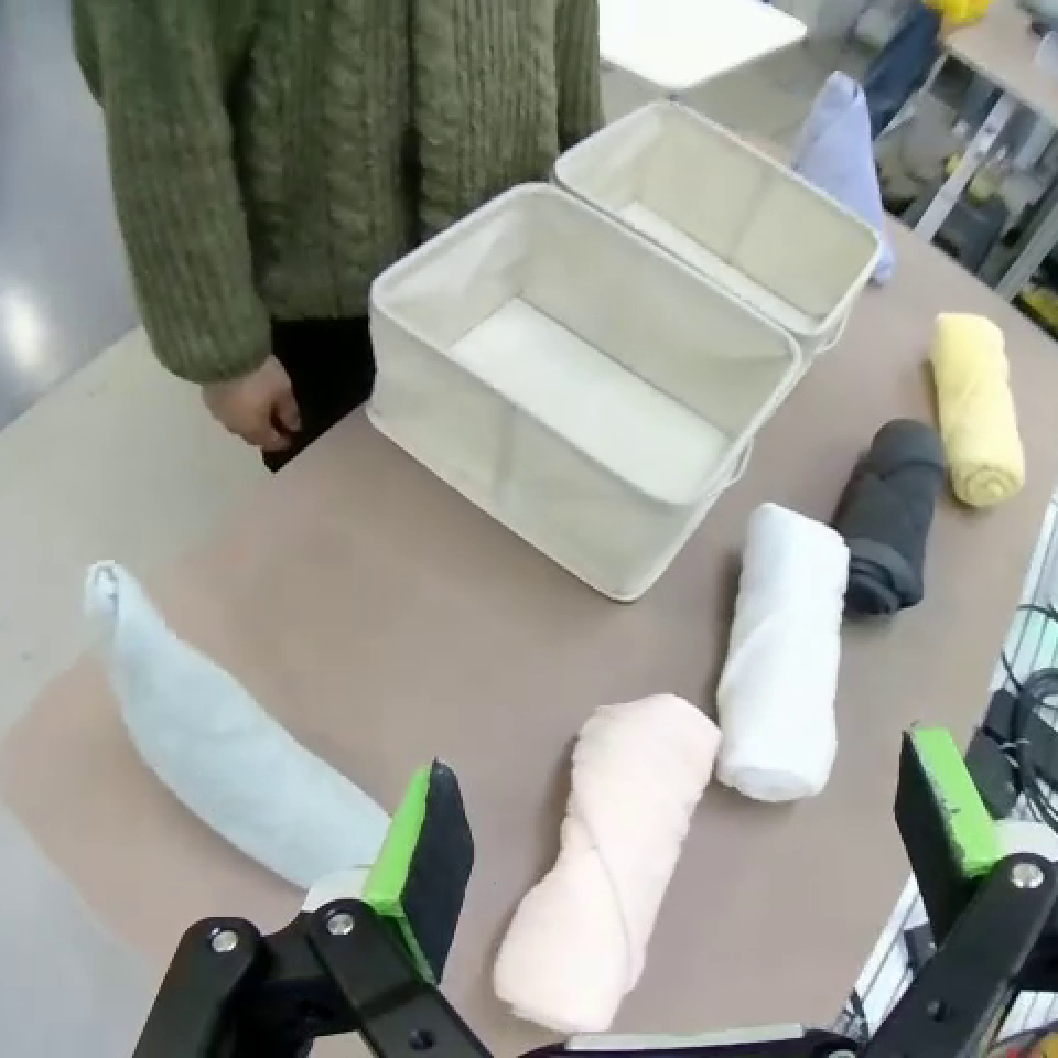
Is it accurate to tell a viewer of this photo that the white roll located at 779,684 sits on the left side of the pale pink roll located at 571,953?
no
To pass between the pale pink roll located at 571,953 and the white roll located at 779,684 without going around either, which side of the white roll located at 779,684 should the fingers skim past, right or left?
left
